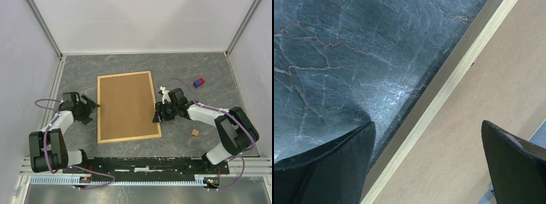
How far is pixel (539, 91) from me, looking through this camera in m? 0.283 metres
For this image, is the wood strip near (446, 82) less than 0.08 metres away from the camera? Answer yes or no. No
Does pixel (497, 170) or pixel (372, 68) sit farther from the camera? Pixel (372, 68)
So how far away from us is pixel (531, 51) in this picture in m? 0.209 metres
